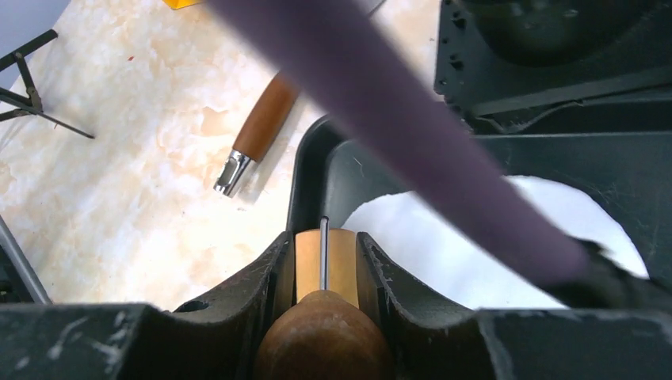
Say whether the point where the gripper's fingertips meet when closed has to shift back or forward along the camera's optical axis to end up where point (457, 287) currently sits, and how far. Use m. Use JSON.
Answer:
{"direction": "forward", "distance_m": 0.063}

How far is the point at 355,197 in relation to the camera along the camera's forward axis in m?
0.255

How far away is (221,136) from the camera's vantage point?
1.017ft

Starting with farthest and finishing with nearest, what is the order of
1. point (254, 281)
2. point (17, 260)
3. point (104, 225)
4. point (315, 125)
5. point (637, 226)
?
point (17, 260) → point (104, 225) → point (315, 125) → point (637, 226) → point (254, 281)

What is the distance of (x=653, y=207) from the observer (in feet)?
0.630

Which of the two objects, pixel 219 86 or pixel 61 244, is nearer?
pixel 219 86

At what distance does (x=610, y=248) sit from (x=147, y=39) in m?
0.453

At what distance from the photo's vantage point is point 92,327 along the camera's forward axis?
3.3 centimetres

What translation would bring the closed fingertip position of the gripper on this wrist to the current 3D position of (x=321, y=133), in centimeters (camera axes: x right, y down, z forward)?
(-0.7, -6.5, 11.2)

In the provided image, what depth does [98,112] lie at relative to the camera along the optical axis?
0.378 metres

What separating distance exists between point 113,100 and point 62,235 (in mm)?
154

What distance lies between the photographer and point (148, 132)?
1.126ft

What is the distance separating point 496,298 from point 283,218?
0.522 feet

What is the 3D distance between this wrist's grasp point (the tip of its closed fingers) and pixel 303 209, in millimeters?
111

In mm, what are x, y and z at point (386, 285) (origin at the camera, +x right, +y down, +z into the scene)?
(13, 24, 89)

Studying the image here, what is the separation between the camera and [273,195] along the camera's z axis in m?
0.278

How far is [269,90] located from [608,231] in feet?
0.805

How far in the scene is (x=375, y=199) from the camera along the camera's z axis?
9.74 inches

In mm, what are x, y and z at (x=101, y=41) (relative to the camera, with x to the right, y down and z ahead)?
(-279, -180, 404)

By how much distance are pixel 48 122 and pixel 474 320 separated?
0.525m

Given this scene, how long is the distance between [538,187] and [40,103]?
0.526 meters

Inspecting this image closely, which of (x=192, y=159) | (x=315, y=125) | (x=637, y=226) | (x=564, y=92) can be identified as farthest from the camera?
(x=192, y=159)

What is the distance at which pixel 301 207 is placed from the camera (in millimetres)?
257

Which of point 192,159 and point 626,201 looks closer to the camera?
point 626,201

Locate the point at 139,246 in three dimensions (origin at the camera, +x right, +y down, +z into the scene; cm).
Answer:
(-18.3, 5.0, 31.6)

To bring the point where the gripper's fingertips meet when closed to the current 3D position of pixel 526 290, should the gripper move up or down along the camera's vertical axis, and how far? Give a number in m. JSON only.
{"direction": "down", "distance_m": 0.036}
